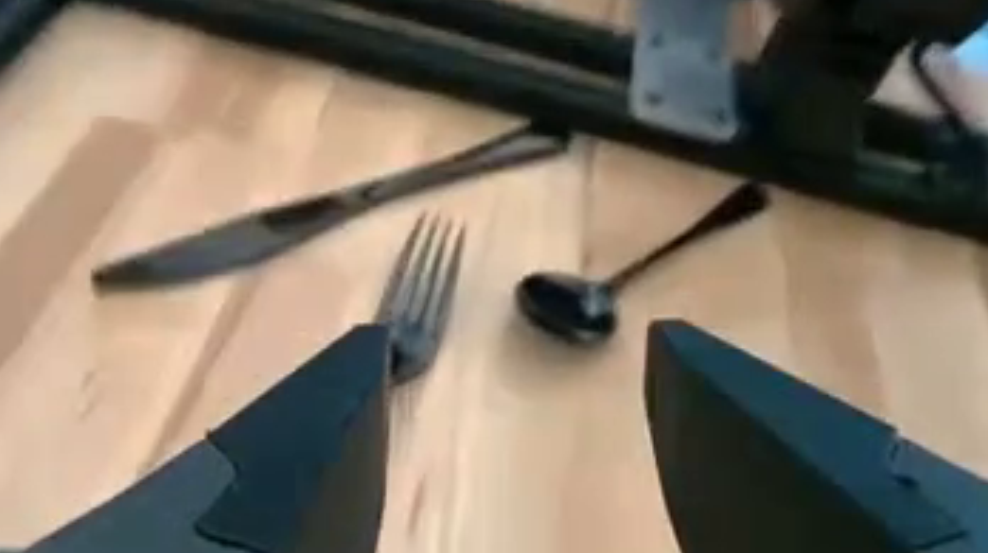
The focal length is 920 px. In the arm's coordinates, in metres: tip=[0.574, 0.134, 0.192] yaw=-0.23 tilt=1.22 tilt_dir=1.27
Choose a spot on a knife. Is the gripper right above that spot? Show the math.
Knife: pixel (325, 208)
Where the gripper would land: below the image
Offset right in the image ≈ -0.029 m
Offset up in the image ≈ 0.220 m
Image right, in the arm's axes = (cos(yaw), sin(yaw)) = (cos(-0.23), sin(-0.23)) = (0.974, -0.228)
Image up, in the arm's axes = (-sin(yaw), cos(yaw)) = (0.228, 0.974)
Move = offset right × image right + offset up × image up = -0.029 × (0.974, -0.228) + 0.220 × (0.228, 0.974) = (0.022, 0.221) m
Goal = tip + move = (0.574, 0.134) + (0.022, 0.221) = (0.596, 0.355) m
Distance to move = √(0.022² + 0.221²) = 0.222 m
Lined up (within 0.02 m)? 0.222 ≥ 0.02, so no
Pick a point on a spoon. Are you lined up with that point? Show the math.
Spoon: pixel (637, 262)
Where the gripper would land: below the image
Offset right in the image ≈ 0.105 m
Offset up in the image ≈ 0.216 m
Image right, in the arm's axes = (cos(yaw), sin(yaw)) = (cos(-0.23), sin(-0.23)) = (0.974, -0.228)
Image up, in the arm's axes = (-sin(yaw), cos(yaw)) = (0.228, 0.974)
Move = offset right × image right + offset up × image up = 0.105 × (0.974, -0.228) + 0.216 × (0.228, 0.974) = (0.152, 0.186) m
Goal = tip + move = (0.574, 0.134) + (0.152, 0.186) = (0.726, 0.320) m
Distance to move = √(0.152² + 0.186²) = 0.240 m
Lined up (within 0.02 m)? 0.240 ≥ 0.02, so no
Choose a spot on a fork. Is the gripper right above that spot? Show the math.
Fork: pixel (424, 293)
Where the gripper would land: below the image
Offset right in the image ≈ 0.013 m
Offset up in the image ≈ 0.181 m
Image right, in the arm's axes = (cos(yaw), sin(yaw)) = (cos(-0.23), sin(-0.23)) = (0.974, -0.228)
Image up, in the arm's axes = (-sin(yaw), cos(yaw)) = (0.228, 0.974)
Move = offset right × image right + offset up × image up = 0.013 × (0.974, -0.228) + 0.181 × (0.228, 0.974) = (0.054, 0.173) m
Goal = tip + move = (0.574, 0.134) + (0.054, 0.173) = (0.628, 0.307) m
Distance to move = √(0.054² + 0.173²) = 0.181 m
Lined up (within 0.02 m)? 0.181 ≥ 0.02, so no
